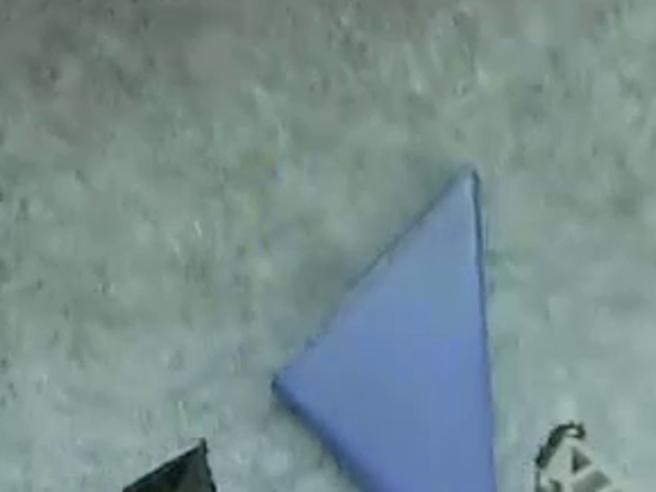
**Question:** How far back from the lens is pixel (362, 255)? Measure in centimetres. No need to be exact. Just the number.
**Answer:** 17

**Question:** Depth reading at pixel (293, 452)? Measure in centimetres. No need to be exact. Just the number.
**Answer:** 17

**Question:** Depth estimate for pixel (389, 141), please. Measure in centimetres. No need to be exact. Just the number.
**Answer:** 17

